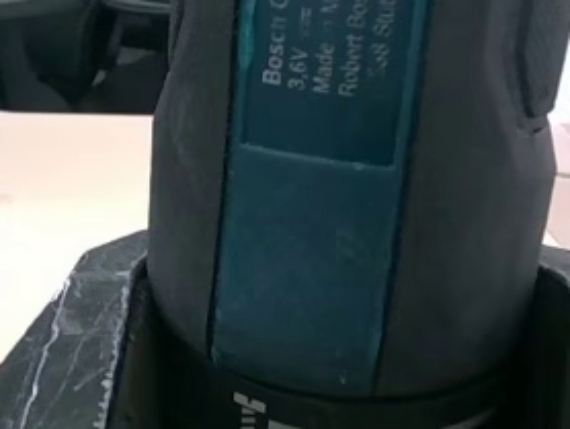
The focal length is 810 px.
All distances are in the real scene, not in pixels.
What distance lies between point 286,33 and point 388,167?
1.3cm

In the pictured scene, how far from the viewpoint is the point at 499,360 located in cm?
7.5

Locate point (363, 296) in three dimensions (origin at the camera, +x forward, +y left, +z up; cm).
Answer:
(6.6, -0.6, -0.7)

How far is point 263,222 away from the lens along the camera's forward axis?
0.066 metres

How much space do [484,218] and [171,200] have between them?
0.026 meters

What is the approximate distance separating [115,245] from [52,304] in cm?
1.2

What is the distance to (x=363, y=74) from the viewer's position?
61 millimetres

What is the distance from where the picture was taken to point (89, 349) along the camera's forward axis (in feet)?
0.216

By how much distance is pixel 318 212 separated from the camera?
0.064m

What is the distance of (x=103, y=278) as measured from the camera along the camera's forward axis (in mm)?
76

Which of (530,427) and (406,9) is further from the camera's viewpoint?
(530,427)

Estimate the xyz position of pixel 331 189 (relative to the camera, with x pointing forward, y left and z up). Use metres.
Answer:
(0.064, -0.004, 0.002)

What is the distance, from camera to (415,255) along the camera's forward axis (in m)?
0.065

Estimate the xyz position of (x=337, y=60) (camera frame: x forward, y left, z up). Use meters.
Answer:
(0.061, -0.004, 0.012)

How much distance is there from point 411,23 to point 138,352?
0.036m

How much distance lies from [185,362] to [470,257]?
2.7 centimetres

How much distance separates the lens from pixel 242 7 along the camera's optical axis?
0.061 metres

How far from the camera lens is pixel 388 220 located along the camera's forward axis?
2.50 inches
